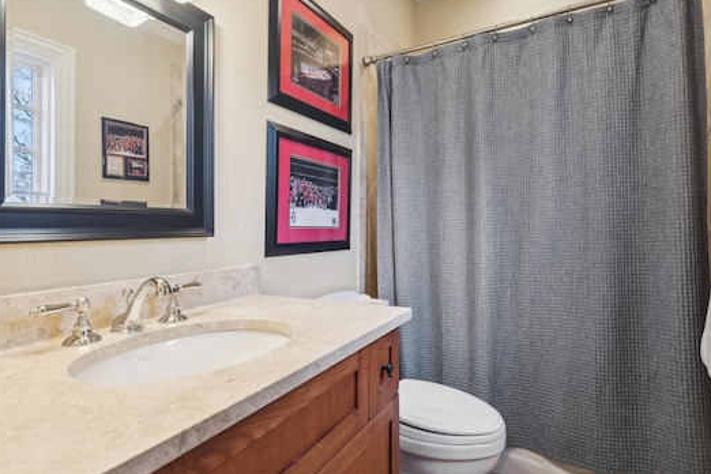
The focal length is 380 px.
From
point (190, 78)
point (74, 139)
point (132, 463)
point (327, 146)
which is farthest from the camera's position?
point (327, 146)

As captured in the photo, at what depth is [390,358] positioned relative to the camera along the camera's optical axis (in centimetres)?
99

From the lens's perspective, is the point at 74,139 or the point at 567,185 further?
the point at 567,185

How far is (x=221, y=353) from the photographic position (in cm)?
96

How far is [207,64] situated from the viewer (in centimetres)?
113

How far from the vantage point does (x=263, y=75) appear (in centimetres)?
133

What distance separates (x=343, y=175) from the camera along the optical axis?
1.78m

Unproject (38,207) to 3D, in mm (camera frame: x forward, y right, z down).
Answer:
(812, -639, -61)

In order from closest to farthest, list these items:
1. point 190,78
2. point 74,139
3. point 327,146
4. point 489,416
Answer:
point 74,139, point 190,78, point 489,416, point 327,146

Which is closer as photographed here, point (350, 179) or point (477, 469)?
point (477, 469)

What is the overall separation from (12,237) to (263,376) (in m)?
0.58

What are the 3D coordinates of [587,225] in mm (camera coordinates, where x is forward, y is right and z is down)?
(1455, 922, -47)

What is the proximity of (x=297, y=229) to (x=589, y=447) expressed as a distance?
56.1 inches

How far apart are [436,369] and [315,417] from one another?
48.1 inches

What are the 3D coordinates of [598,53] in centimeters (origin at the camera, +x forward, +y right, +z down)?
(143, 96, -72)

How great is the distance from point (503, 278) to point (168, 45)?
1.48m

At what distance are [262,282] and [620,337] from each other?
4.44ft

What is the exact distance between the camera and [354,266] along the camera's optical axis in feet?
6.23

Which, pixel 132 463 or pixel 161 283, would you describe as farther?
pixel 161 283

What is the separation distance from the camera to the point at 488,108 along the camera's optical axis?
165cm

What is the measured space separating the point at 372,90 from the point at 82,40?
4.59ft

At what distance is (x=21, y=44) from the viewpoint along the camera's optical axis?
0.79 meters

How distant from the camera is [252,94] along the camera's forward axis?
51.0 inches
